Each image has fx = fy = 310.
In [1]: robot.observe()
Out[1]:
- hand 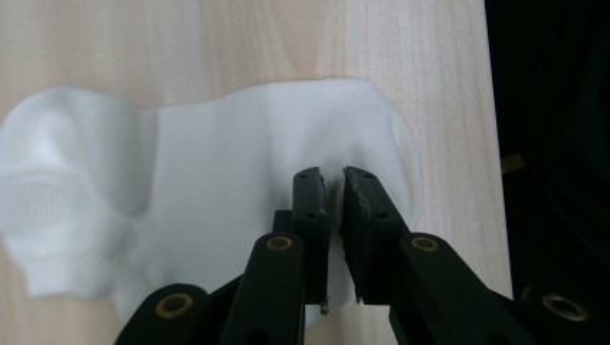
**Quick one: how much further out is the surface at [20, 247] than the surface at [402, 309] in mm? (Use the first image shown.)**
46

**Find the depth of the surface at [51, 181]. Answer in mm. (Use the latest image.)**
117

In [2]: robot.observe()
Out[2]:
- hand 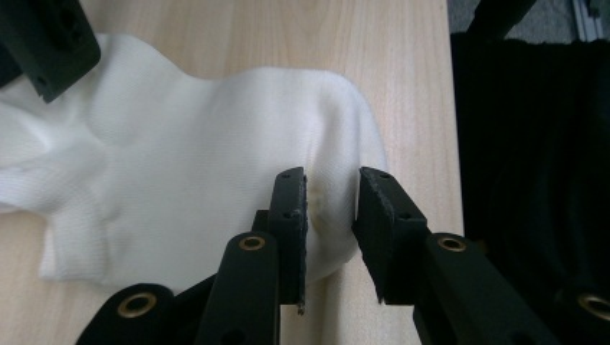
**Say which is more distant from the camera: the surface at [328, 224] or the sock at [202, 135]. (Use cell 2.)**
sock at [202, 135]

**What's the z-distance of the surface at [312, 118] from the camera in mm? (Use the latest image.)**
104

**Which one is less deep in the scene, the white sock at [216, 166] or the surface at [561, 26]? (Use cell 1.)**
white sock at [216, 166]

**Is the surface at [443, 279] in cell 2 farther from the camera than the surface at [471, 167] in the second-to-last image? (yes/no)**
no

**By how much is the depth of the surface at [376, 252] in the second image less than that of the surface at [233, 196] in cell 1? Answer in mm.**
36

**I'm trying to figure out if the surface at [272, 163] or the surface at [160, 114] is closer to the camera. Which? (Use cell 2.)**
surface at [272, 163]

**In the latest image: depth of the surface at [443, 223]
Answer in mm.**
129

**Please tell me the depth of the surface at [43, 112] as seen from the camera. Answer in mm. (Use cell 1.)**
116

